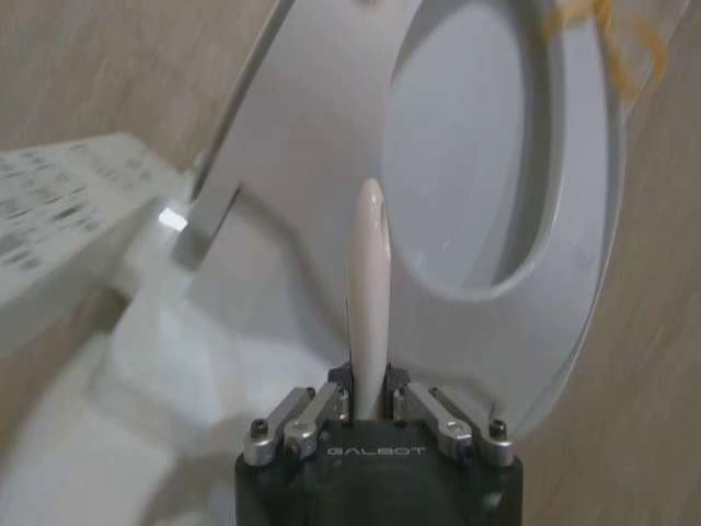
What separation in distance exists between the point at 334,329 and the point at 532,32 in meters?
0.354

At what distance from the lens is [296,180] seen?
26.9 cm

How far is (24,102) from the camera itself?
18.68 inches

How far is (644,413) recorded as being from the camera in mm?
574

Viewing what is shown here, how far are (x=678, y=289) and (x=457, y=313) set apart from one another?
0.548m

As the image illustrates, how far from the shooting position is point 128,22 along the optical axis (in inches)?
19.80

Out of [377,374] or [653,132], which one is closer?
[377,374]

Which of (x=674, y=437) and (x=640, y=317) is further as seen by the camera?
(x=640, y=317)

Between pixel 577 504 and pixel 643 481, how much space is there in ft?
0.336

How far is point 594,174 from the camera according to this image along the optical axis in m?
0.387

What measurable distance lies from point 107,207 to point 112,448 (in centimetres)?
12.6

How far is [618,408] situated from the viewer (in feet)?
1.991

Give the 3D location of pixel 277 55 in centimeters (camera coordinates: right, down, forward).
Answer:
(-5.5, -11.5, 25.5)

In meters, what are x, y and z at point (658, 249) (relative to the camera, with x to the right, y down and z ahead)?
(0.568, -0.028, 0.657)

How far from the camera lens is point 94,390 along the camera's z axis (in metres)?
0.253

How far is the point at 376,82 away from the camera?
0.276 m

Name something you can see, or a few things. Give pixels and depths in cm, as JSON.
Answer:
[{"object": "raised lid", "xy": [482, 164], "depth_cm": 40.1}]

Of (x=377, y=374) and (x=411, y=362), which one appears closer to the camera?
(x=377, y=374)
